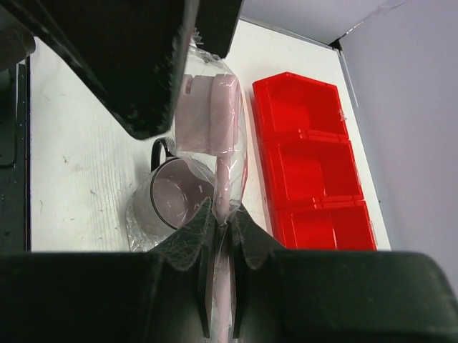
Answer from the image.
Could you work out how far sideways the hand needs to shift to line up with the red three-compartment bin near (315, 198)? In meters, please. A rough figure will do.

right 0.15

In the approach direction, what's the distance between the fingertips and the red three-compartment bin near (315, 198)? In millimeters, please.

178

